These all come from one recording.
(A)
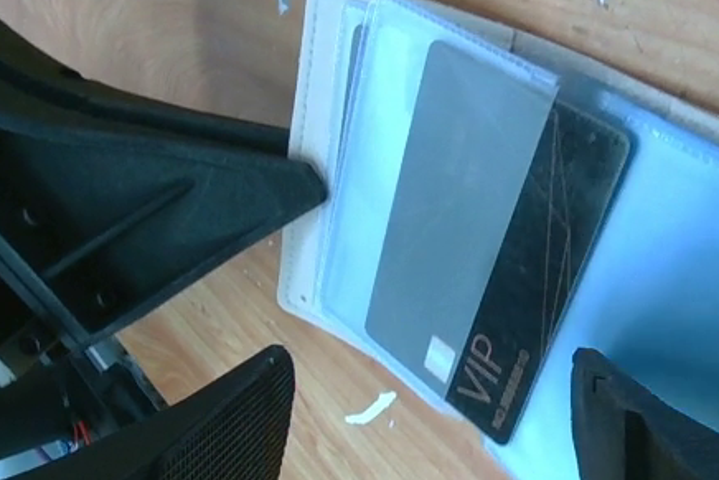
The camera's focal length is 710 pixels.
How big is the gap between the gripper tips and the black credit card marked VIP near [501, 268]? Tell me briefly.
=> Around 30 mm, I'd say.
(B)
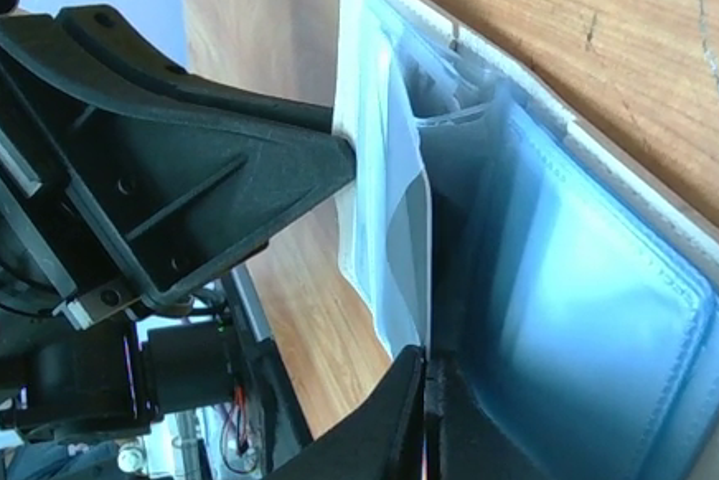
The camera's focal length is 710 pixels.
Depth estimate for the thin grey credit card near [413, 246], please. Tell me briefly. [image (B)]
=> 154 mm from the camera.
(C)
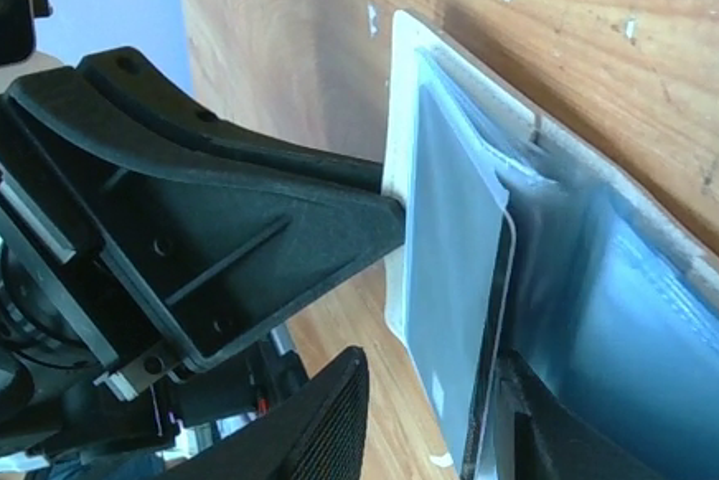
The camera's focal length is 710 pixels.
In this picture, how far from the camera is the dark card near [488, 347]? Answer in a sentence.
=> Its depth is about 144 mm.
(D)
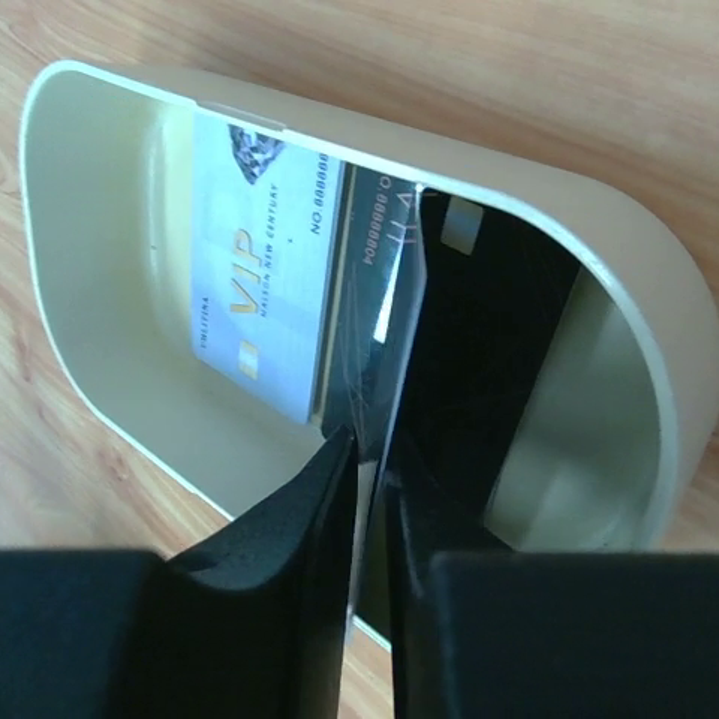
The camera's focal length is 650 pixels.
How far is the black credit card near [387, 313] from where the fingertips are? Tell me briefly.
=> 30 mm, roughly.
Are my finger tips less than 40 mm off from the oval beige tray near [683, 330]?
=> no
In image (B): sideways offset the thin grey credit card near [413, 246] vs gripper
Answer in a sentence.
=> My estimate is 4 mm left.
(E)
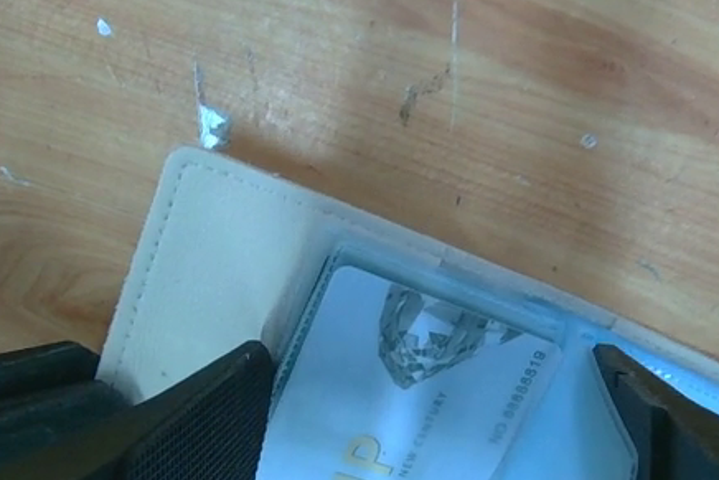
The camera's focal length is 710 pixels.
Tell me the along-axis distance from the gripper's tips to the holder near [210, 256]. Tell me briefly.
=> The holder near [210, 256]: 14 mm.
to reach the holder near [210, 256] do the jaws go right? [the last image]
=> no
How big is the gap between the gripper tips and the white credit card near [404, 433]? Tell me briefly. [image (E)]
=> About 20 mm.
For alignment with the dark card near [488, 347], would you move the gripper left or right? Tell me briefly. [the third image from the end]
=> Right!
